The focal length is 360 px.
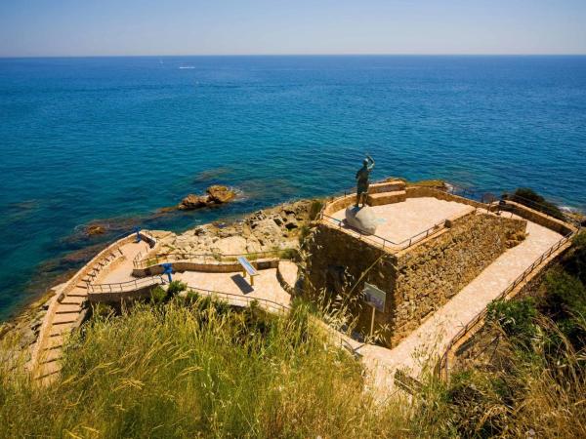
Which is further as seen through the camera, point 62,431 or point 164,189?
point 164,189

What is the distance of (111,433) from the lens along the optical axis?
3902mm

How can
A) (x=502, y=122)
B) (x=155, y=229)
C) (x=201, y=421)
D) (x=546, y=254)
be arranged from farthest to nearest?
(x=502, y=122)
(x=155, y=229)
(x=546, y=254)
(x=201, y=421)

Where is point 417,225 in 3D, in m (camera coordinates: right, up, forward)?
(5.30, -0.27, 15.34)

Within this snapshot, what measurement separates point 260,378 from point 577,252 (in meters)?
17.6

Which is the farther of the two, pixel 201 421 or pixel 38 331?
pixel 38 331

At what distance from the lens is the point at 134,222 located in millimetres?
33750

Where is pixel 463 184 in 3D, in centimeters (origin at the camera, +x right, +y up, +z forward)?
(1886, 384, 3984)

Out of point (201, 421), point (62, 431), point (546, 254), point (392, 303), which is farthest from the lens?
point (546, 254)

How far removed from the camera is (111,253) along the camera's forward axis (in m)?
23.8

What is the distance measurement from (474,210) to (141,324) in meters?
14.5

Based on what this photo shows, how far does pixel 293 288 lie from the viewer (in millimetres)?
17656

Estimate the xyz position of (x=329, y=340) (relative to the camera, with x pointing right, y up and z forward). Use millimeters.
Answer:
(556, -1847, 5469)

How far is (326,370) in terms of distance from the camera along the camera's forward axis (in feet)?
15.6

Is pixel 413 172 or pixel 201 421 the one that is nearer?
pixel 201 421

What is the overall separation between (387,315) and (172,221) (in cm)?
2571

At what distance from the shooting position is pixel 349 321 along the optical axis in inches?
624

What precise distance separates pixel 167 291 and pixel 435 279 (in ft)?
40.3

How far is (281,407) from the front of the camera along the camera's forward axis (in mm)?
4309

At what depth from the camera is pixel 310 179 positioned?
43.4 m

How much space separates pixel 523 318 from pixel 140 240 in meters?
23.2

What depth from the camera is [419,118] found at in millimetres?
73938

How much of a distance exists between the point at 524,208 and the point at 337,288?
542 inches
